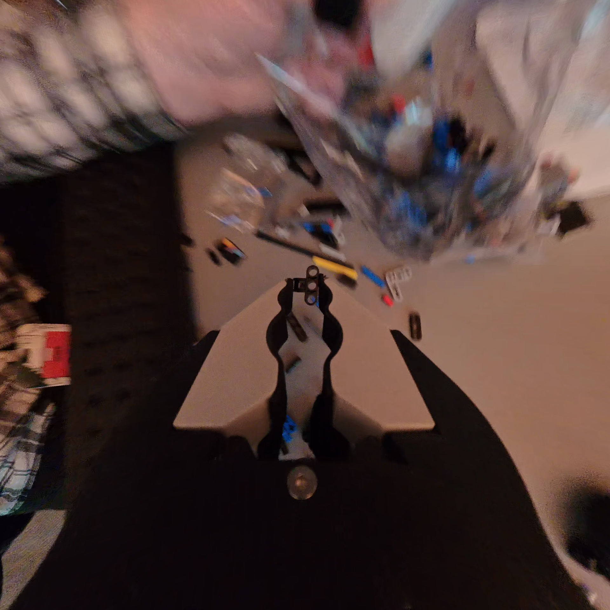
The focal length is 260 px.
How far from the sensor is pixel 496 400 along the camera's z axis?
204 millimetres

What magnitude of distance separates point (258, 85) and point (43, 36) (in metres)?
0.132

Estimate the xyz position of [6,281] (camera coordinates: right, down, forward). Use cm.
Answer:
(-32.7, -2.5, 28.1)

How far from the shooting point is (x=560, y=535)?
18.3cm

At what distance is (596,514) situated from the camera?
0.567 ft

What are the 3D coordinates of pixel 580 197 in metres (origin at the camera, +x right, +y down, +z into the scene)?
(0.258, -0.101, 0.240)

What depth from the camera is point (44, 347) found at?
0.277 m

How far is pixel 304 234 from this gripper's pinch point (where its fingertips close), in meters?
0.099

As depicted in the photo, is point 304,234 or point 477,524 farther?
point 304,234

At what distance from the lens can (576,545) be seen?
0.176m

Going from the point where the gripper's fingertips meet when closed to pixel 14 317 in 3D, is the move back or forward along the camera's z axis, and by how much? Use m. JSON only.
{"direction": "forward", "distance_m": 0.120}

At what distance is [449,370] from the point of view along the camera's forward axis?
0.687 ft

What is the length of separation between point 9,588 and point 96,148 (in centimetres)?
110.3

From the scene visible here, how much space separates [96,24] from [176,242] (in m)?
0.134

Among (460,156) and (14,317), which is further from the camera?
(14,317)

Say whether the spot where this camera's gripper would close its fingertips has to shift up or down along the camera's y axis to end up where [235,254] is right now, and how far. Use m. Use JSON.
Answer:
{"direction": "up", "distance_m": 0.030}

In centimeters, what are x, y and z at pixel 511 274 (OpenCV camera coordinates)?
(18.2, -2.7, 22.6)

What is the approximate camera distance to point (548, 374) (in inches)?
8.16

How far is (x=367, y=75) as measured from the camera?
0.484 ft

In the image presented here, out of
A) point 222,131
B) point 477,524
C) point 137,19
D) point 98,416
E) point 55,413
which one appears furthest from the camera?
point 55,413

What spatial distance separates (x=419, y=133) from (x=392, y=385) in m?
0.151

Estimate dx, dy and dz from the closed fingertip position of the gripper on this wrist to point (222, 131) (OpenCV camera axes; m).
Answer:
(-0.085, -0.163, 0.110)

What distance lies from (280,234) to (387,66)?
0.134m

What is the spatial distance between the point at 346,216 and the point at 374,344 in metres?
0.181

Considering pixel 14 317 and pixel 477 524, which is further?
pixel 14 317

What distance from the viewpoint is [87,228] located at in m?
0.217

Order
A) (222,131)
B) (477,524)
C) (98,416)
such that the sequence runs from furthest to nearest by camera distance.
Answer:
(222,131), (98,416), (477,524)
